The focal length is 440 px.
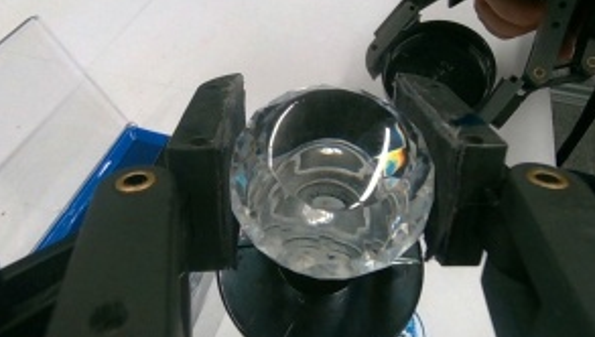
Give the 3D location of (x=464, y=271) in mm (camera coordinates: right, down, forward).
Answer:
(89, 54, 238)

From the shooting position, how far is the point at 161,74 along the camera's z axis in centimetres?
33.8

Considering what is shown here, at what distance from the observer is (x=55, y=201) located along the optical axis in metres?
0.269

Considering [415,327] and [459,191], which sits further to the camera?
[415,327]

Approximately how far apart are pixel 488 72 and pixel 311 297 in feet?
0.529

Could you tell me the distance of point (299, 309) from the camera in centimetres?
9.7

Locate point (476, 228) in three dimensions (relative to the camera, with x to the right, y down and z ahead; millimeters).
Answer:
(33, 11, 83)

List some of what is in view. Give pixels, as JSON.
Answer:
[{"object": "knob", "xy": [327, 171]}]

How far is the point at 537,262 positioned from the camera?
6.4 cm

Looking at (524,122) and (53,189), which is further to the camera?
(524,122)

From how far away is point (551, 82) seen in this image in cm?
20.4

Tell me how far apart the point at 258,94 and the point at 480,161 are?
0.257 m

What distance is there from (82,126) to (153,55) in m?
0.084

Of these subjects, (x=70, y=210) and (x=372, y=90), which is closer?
(x=70, y=210)

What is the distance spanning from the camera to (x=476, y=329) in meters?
0.221

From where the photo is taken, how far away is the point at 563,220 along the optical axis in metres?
0.066

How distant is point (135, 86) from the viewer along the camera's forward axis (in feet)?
1.083
